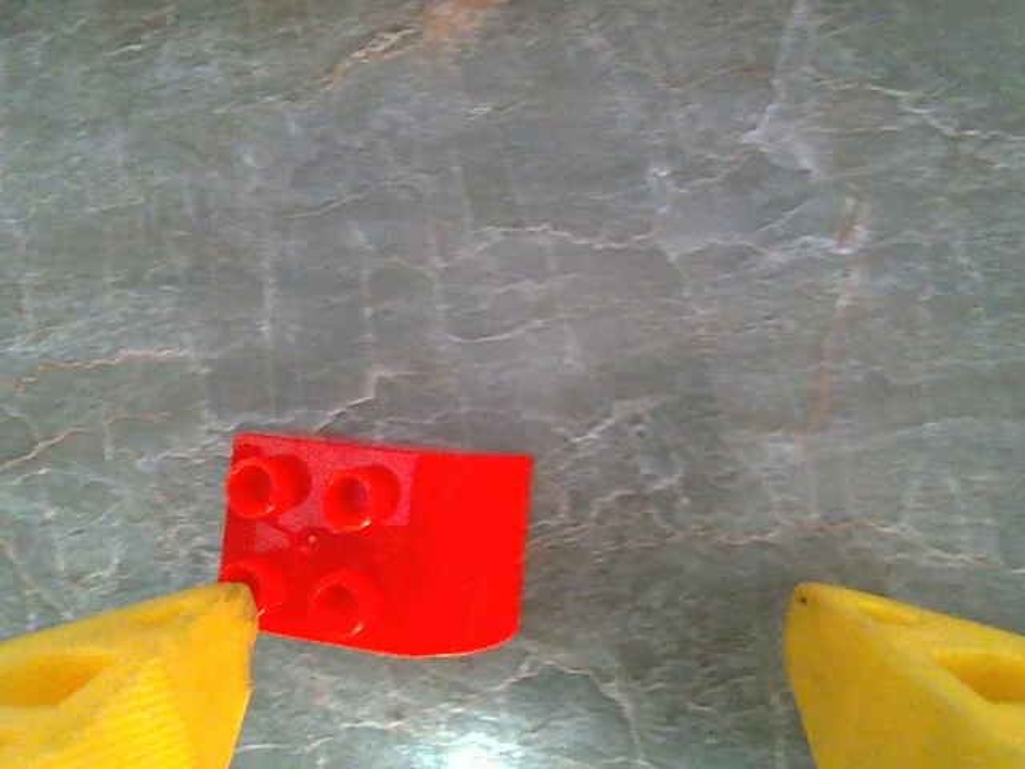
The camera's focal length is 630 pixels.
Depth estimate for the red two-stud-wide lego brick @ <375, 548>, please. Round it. About 10 centimeters
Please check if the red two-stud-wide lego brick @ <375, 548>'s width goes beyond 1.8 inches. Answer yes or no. No
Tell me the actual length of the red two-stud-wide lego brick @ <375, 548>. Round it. About 5 centimeters
